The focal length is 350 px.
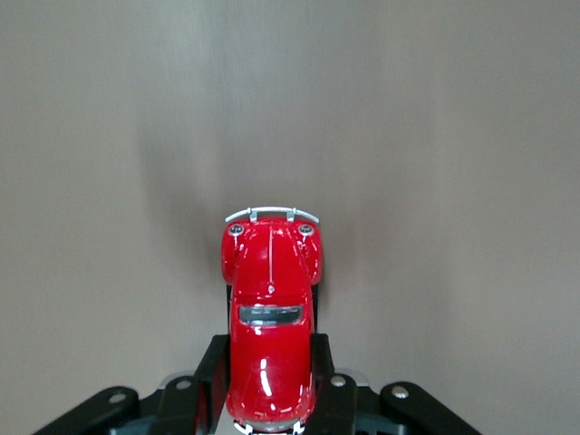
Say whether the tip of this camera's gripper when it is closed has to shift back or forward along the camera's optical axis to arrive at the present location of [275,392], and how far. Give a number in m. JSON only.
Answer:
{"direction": "back", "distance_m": 0.028}

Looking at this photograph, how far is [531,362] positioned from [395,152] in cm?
13.9

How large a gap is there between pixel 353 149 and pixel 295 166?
0.096 ft

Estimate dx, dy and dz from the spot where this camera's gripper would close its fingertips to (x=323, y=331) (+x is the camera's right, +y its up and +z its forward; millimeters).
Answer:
(26, 5, 18)

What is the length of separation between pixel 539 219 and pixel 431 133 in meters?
0.074

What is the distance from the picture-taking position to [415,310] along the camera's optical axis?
0.603ft

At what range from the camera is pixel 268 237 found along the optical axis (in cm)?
14.6

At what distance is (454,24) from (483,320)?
0.492 feet

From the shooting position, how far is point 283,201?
0.172 m

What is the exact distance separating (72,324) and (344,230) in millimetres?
145

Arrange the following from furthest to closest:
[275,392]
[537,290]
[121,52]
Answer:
[537,290] > [121,52] > [275,392]

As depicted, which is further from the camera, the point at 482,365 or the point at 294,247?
the point at 482,365

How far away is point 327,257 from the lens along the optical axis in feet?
0.581

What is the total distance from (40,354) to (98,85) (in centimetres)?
13.7

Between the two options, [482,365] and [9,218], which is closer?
[9,218]

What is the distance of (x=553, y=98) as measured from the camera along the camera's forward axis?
0.172m

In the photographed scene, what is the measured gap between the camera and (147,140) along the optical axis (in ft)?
0.540

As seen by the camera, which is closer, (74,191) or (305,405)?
(305,405)

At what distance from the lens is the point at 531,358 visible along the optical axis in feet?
0.627

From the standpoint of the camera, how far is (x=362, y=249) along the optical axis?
0.177 meters

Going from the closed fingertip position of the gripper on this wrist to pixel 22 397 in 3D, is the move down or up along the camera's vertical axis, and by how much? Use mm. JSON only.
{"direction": "down", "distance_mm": 28}

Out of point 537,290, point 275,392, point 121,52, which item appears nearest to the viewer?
point 275,392

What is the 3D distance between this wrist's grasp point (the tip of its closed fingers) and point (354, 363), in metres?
0.050

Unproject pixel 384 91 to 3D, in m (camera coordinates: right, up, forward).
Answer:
(0.044, 0.062, 0.167)

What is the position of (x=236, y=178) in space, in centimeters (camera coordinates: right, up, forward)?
(-2.7, 2.0, 16.9)

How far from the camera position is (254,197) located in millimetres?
170

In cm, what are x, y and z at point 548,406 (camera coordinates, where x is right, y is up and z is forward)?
(14.3, -10.4, 19.6)
